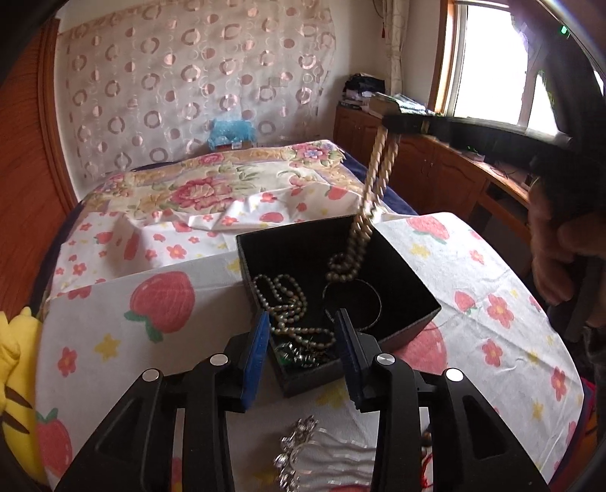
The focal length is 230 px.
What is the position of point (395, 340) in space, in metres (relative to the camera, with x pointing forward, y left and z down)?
(0.148, -0.065, 0.059)

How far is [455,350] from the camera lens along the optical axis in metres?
0.184

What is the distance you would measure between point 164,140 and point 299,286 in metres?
1.899

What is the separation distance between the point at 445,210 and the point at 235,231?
121.3 centimetres

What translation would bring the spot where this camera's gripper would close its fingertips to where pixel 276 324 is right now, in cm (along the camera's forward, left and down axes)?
(6.1, 2.2, 2.2)

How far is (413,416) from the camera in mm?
47

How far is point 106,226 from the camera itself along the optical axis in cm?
62.8

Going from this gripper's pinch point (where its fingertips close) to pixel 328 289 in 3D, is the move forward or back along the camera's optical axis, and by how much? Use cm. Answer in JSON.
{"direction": "forward", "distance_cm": 9.0}

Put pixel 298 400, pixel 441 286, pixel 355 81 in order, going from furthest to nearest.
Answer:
1. pixel 355 81
2. pixel 441 286
3. pixel 298 400

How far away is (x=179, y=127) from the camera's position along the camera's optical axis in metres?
1.437

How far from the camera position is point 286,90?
1.566m

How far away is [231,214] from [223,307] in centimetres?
60.1

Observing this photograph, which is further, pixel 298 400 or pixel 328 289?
pixel 328 289

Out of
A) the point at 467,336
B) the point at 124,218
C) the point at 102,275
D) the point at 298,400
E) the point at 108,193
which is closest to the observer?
the point at 298,400

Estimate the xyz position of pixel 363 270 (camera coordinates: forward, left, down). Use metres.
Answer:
(0.234, -0.062, 0.014)

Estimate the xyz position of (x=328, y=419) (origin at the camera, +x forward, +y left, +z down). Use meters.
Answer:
(0.142, -0.019, 0.119)

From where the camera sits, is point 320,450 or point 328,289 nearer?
point 320,450

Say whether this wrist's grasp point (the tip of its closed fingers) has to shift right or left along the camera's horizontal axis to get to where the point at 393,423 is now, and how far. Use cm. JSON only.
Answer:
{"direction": "right", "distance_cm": 2.4}

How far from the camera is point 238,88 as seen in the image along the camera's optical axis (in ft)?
4.736

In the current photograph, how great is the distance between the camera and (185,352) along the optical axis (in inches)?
6.58

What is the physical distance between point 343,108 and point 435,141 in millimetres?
1027

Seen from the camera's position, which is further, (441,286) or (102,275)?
(102,275)

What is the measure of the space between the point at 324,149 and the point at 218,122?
0.999 m

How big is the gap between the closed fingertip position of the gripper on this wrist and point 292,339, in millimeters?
65

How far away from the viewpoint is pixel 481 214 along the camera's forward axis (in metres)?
1.118

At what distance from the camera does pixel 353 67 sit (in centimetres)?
158.4

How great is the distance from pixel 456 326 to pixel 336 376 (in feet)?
0.497
